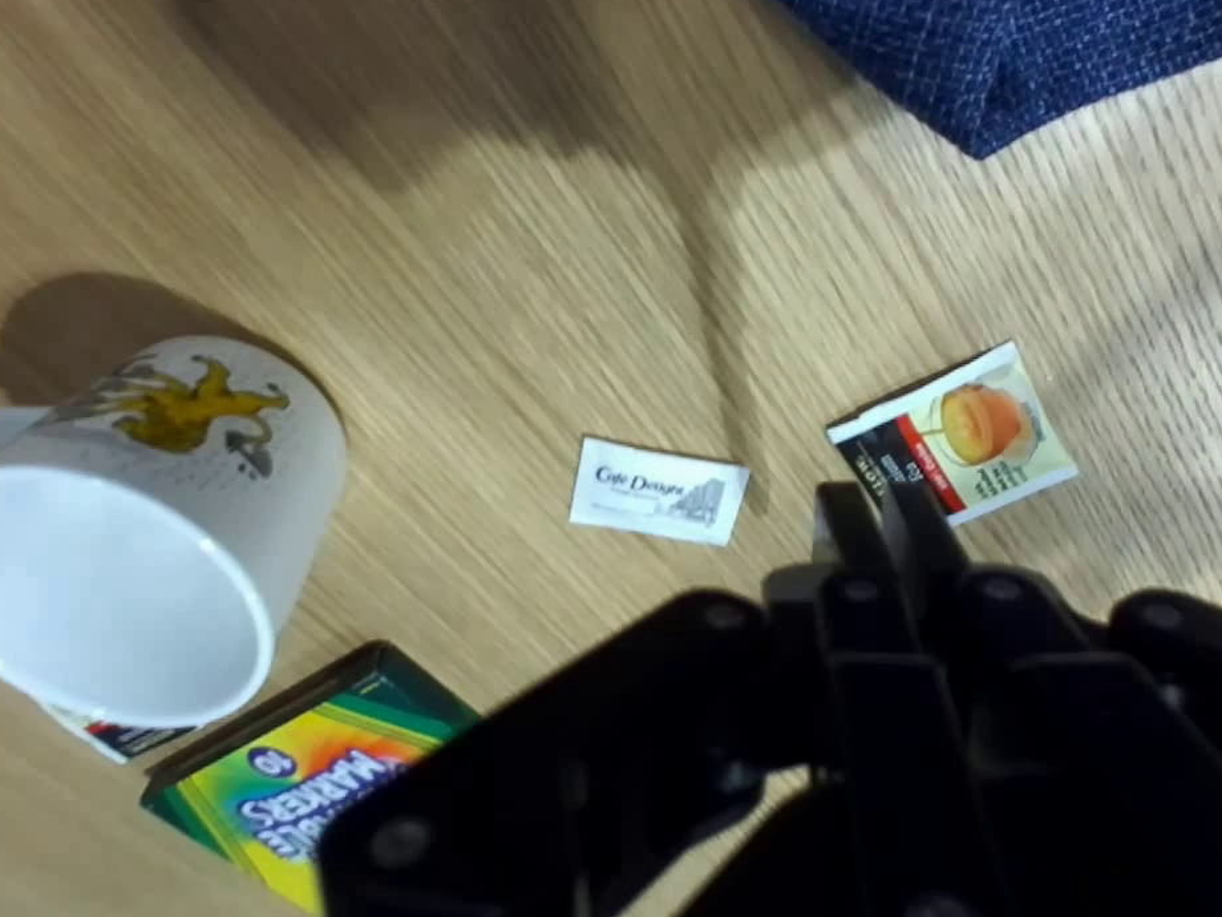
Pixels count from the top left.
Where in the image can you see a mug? (187, 445)
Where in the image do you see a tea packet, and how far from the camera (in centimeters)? (986, 427), 30.9 cm
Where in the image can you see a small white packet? (659, 491)
